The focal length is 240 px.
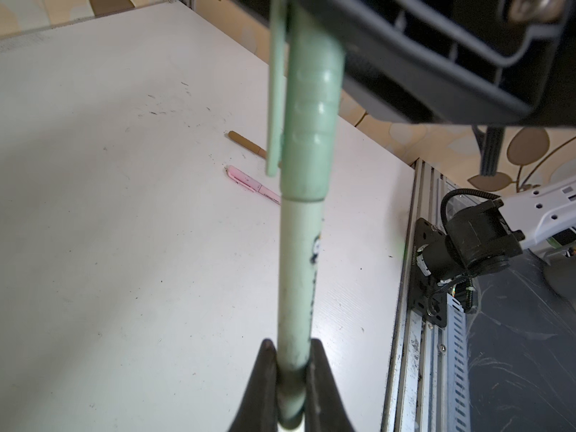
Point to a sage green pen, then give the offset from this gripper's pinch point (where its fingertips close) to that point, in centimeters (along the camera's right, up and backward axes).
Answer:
[296, 280], offset (0.2, 3.3, 2.3)

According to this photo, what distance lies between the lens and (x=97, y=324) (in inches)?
9.47

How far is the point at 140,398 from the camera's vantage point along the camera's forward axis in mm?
226

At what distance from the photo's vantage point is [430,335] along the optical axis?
37.3 centimetres

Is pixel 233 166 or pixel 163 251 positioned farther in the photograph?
pixel 233 166

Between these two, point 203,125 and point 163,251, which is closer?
point 163,251

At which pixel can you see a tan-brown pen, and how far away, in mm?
[246, 144], 422 mm

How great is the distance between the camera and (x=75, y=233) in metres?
0.272

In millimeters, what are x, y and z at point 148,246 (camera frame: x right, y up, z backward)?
(-167, -34, -293)

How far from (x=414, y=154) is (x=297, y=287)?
684 millimetres

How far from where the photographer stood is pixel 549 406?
0.388 metres

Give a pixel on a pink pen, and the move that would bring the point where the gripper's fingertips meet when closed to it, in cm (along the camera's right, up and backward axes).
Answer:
[251, 184], offset (-5.9, 9.7, -29.2)

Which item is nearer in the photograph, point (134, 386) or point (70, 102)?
point (134, 386)

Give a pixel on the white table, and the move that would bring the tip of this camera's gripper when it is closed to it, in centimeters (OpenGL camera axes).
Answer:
(96, 224), offset (-22.3, 4.1, -19.0)

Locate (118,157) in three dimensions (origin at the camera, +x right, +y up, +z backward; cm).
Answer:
(-23.1, 7.5, -33.4)

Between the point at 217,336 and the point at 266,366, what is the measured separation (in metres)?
0.225

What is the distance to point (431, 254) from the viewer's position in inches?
16.05

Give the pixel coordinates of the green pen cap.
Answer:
(307, 123)

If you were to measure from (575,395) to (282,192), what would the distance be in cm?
69.5

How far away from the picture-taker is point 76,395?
0.213 m

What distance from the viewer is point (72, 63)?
1.255 ft

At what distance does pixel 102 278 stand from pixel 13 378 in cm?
9.1
